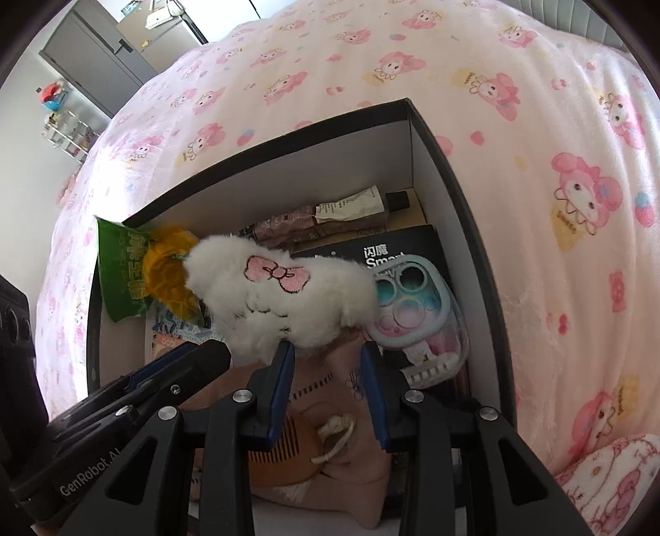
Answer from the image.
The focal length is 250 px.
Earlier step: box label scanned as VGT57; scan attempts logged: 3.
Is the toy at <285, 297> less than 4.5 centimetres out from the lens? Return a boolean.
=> False
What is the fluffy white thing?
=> It looks like a plush item, with a pink bow on it.
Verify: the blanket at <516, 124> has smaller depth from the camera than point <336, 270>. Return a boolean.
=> False
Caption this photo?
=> A black robotic gripper reaches into an open box of small personal items.
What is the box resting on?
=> It rests on pale pink bedding printed with cartoon characters.
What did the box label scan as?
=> The box label scanned as VGT57.
